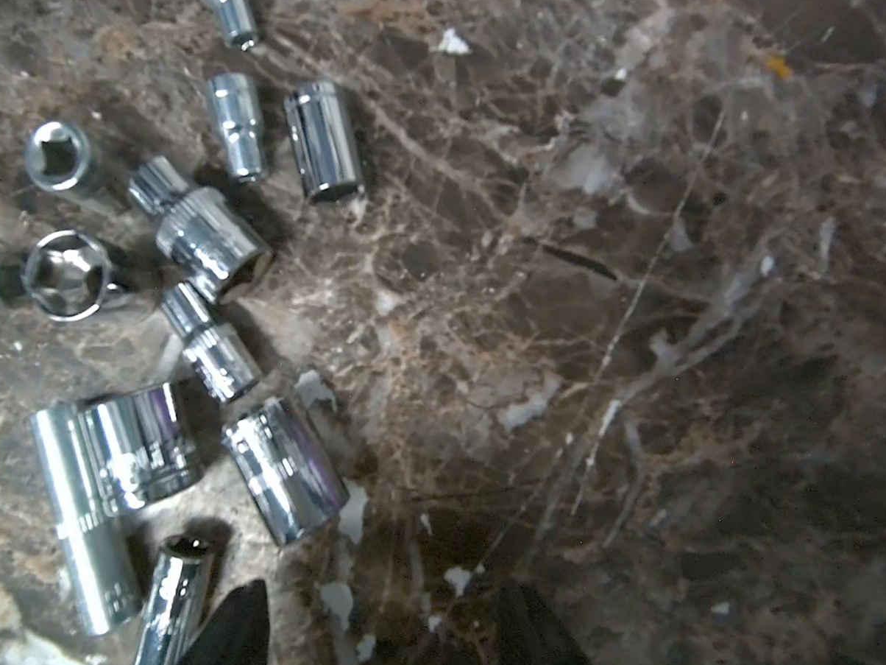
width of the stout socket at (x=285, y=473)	1.6 cm
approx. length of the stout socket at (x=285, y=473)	2.5 cm
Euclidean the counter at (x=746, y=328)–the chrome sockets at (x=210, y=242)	11.3 cm
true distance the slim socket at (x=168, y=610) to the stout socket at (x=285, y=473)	3.8 cm
